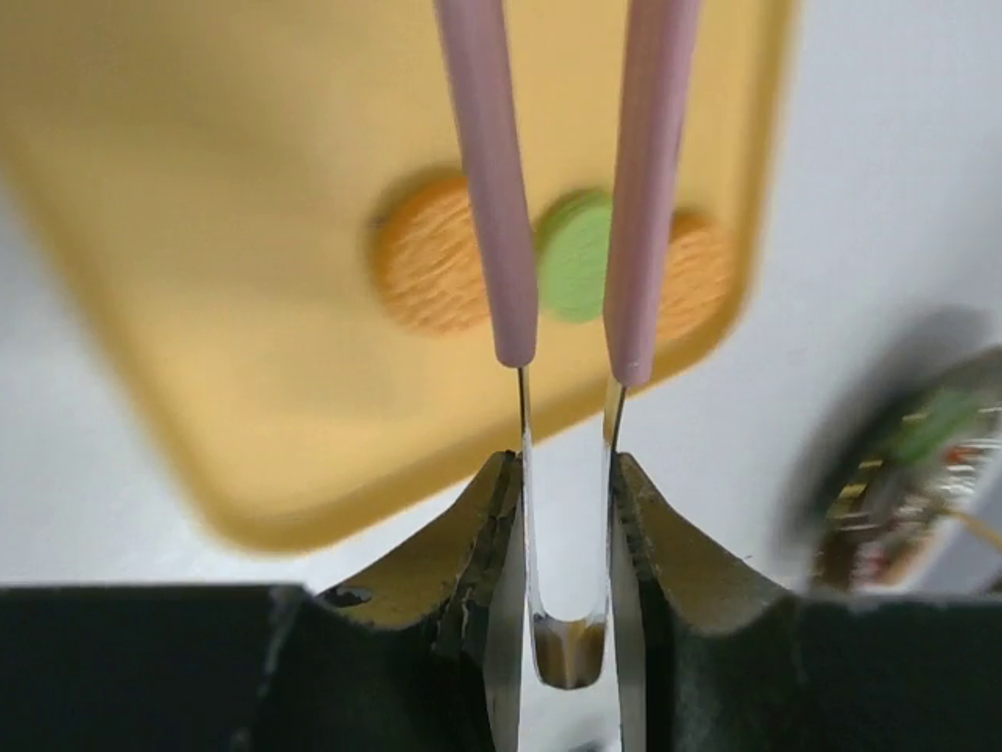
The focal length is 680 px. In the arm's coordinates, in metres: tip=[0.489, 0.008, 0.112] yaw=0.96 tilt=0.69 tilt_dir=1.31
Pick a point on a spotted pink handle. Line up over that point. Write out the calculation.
Spotted pink handle: at (648, 218)
Going straight down, the gripper lands at: (412, 316)
Offset right in the picture: about 0.013 m
Offset up in the picture: about 0.056 m
Picture right, in the arm's axes = (cos(yaw), sin(yaw)) = (cos(0.96), sin(0.96)) = (0.574, 0.819)
Picture up, in the arm's axes = (-sin(yaw), cos(yaw)) = (-0.819, 0.574)
Move = offset right * picture right + offset up * picture up = 0.013 * (0.574, 0.819) + 0.056 * (-0.819, 0.574) = (-0.038, 0.043) m
Goal = tip + move = (0.489, 0.008) + (-0.038, 0.043) = (0.451, 0.051) m
Distance to move = sqrt((-0.038)^2 + 0.043^2) = 0.057 m
Lined up before the move (within 0.02 m)? 0.057 >= 0.02, so no
